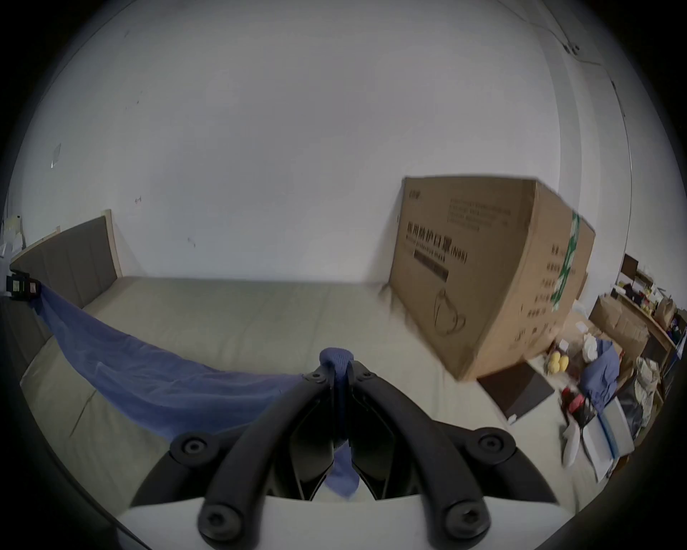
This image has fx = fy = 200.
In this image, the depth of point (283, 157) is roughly 0.666 meters.
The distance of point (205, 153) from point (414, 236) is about 0.883 meters.
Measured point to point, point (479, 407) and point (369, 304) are 0.494 meters apart.
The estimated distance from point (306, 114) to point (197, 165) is 0.482 meters.
